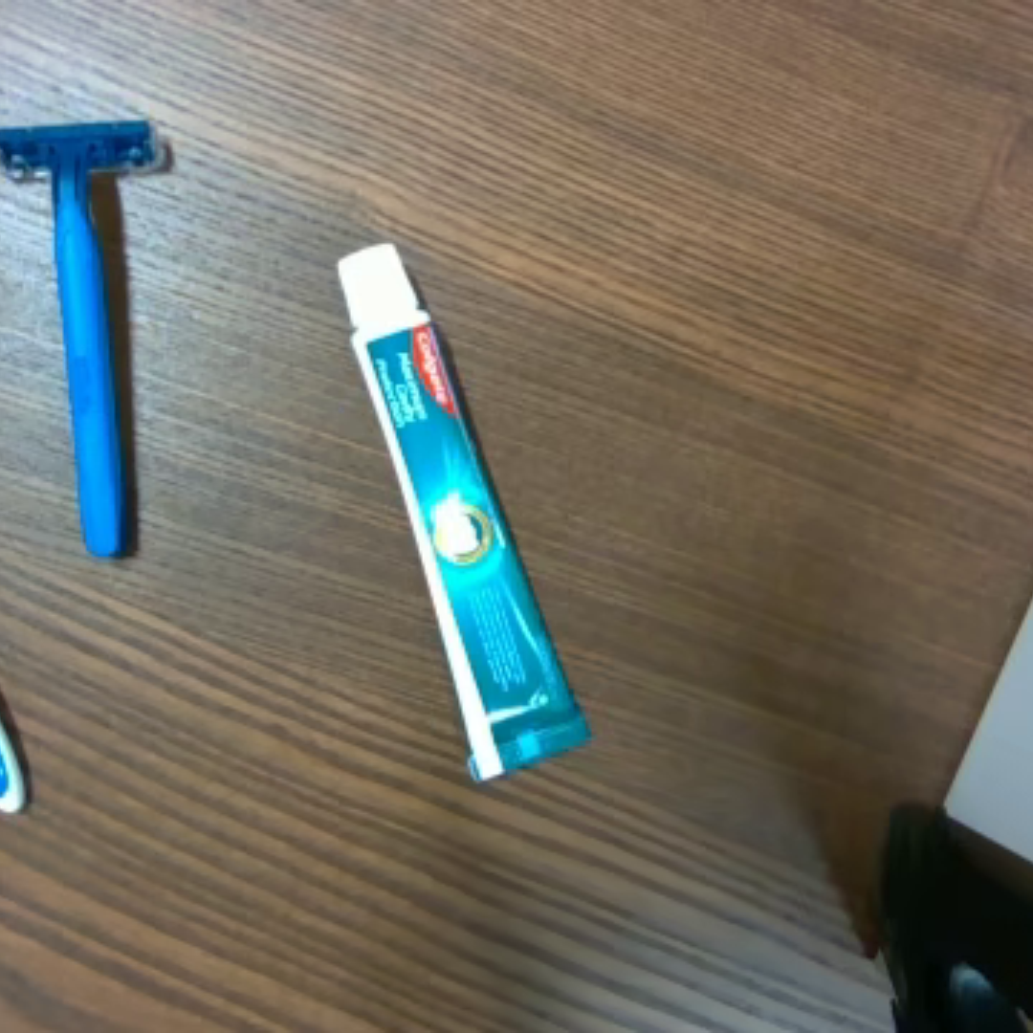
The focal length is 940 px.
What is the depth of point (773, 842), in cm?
26.6
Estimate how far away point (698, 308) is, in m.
0.256
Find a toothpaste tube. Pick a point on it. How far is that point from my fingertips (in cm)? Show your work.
Where the fingertips would meet: at (423, 849), depth ≈ 9.5 cm
Toothpaste tube: at (523, 718), depth ≈ 25.4 cm
Ahead = object depth - fingertip depth = 25.4 - 9.5 = 15.9 cm
Right of the fingertips ≈ 2.6 cm
Down from the fingertips ≈ 2.0 cm
Distance = √(ahead² + right² + down²) = √(15.9² + 2.6² + 2.0²) = 16.2 cm
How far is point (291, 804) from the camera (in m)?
0.260
